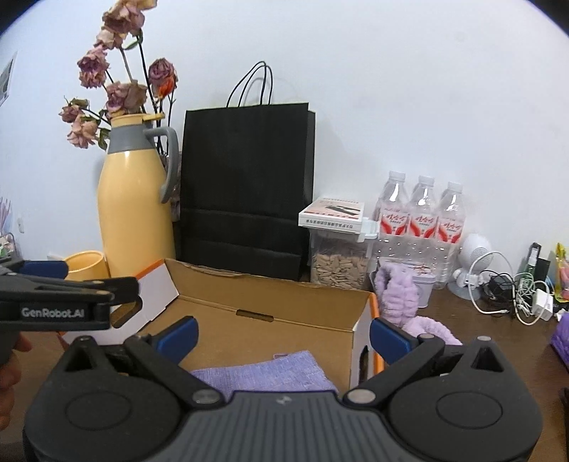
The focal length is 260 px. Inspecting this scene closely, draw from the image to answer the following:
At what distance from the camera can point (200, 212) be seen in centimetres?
49.7

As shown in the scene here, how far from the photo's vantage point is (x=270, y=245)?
47.9cm

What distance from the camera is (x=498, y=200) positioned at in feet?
1.439

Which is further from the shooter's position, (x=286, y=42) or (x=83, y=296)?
(x=286, y=42)

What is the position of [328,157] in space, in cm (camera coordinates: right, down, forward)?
(8.7, -20.1, 51.1)

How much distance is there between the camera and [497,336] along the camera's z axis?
338mm

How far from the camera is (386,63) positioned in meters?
0.403

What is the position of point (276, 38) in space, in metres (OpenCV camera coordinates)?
(-0.018, -0.473, 0.430)

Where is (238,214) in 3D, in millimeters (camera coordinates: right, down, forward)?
(-86, -77, 479)

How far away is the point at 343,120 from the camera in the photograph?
0.474 metres

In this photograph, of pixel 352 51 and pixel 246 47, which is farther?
pixel 246 47

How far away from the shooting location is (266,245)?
0.482 meters

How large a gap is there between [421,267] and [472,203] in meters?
0.205

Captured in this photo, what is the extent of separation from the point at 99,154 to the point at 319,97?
2.234ft

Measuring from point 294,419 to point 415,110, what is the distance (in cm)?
56.5

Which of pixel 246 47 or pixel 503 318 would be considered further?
pixel 246 47

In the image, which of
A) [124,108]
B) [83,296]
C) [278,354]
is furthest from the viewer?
[124,108]

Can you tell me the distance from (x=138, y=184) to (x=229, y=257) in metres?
0.224

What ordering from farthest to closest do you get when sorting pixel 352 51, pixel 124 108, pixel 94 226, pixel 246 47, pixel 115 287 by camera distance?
pixel 94 226 → pixel 246 47 → pixel 352 51 → pixel 124 108 → pixel 115 287

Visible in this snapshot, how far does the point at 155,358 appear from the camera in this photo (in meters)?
0.072

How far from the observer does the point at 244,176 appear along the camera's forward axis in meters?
0.454

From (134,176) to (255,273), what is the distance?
11.11 inches

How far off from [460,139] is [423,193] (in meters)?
0.154
